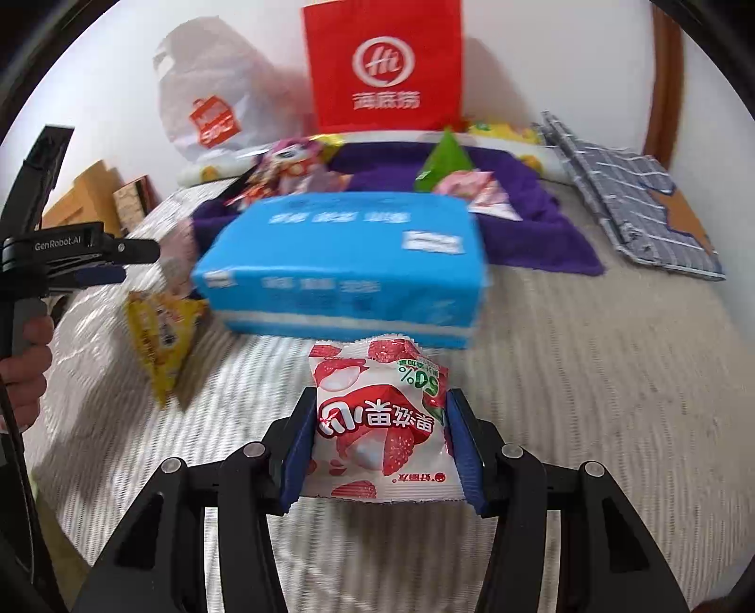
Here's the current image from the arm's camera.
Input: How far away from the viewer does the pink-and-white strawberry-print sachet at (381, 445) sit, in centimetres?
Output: 9.3 centimetres.
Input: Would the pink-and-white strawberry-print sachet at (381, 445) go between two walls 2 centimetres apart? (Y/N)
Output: N.
